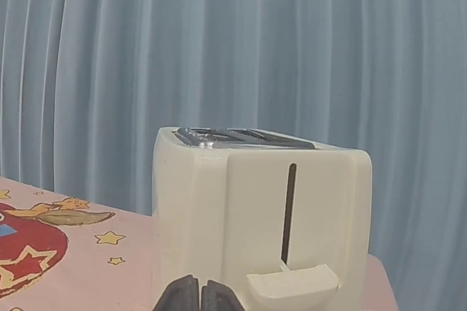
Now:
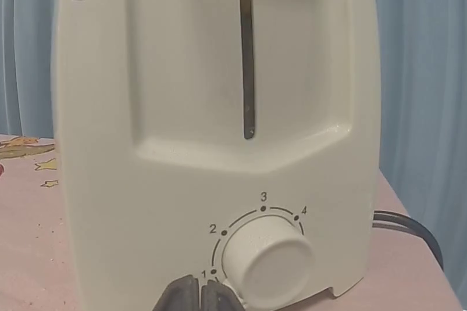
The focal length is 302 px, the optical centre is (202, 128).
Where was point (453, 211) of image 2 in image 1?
[458, 283]
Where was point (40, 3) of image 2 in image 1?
[83, 57]
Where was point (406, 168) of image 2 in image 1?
[415, 242]
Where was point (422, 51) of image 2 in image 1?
[436, 134]
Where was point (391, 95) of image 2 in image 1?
[404, 175]
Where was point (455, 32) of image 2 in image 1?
out of view
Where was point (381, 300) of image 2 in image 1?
out of view
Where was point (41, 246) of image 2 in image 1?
out of view
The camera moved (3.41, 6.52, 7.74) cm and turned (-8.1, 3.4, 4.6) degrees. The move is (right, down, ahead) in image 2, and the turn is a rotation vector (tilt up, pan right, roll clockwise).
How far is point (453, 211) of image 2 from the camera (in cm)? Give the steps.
Match in image 1: (458, 283)
Lens distortion: too large to triangulate
Estimated depth ≈ 73.2 cm
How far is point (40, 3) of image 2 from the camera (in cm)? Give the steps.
Match in image 1: (83, 57)
Lens distortion: too large to triangulate
Estimated depth ≈ 100.0 cm
